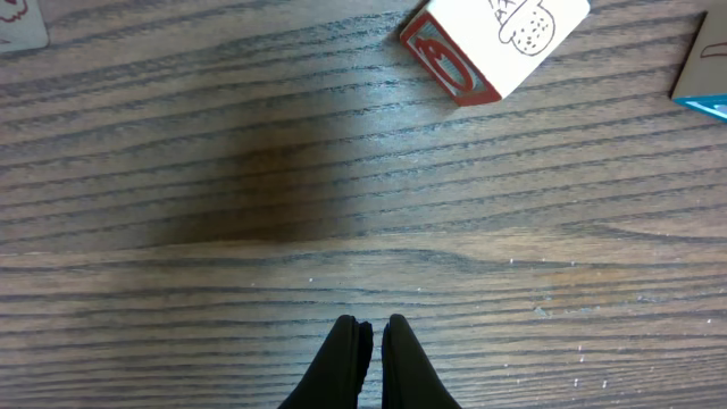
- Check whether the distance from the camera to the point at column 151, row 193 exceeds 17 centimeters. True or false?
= False.
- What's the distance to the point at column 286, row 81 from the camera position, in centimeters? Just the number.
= 11.2
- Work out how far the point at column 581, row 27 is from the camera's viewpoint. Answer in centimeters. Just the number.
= 11.9
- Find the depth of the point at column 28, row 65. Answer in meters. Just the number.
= 0.103
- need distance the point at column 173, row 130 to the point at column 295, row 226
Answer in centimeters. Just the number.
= 4.7
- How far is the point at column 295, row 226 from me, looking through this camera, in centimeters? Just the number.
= 12.1
